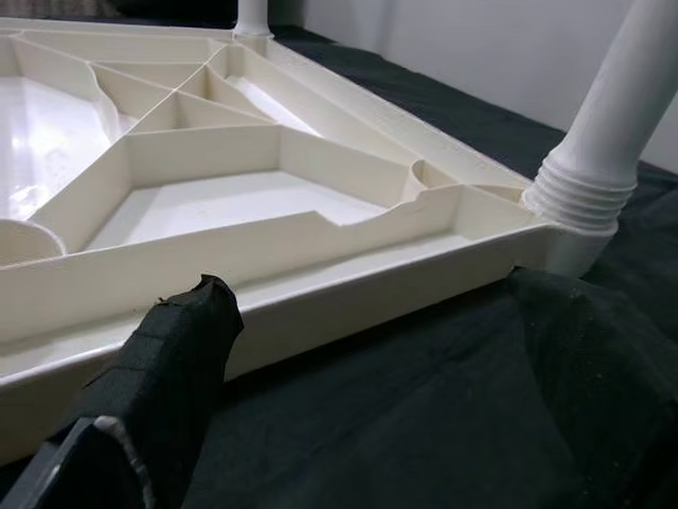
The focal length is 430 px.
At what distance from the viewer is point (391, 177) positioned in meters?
0.281

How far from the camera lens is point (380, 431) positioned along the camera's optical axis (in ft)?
0.494

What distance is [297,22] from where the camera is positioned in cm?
84.4

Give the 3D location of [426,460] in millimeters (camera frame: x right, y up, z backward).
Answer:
(28, -68, -143)

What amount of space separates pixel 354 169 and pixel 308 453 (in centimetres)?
19.5

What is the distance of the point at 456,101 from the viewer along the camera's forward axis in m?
0.589

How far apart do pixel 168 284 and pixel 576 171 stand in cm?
21.1

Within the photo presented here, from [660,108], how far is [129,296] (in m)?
0.260

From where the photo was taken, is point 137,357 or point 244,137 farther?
point 244,137

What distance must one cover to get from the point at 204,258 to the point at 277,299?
0.050 meters

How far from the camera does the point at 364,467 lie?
138 millimetres

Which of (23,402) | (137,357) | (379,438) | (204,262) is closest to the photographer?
(137,357)

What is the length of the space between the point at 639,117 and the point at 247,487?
239 millimetres

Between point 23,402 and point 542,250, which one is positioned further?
point 542,250

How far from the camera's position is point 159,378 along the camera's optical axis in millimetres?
64

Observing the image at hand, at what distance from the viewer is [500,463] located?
145 millimetres

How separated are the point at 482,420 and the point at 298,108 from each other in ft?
1.086

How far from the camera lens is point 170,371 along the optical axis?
6.7 cm

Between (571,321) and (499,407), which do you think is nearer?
(571,321)

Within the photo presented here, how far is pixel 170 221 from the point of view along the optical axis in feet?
0.798

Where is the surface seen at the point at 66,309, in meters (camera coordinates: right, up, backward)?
(-0.104, -0.021, -0.162)

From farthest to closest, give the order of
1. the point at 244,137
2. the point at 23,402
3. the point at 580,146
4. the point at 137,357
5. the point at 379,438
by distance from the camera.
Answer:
the point at 244,137 > the point at 580,146 > the point at 379,438 > the point at 23,402 > the point at 137,357

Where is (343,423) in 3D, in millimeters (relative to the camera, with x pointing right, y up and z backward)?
(1, -59, -151)
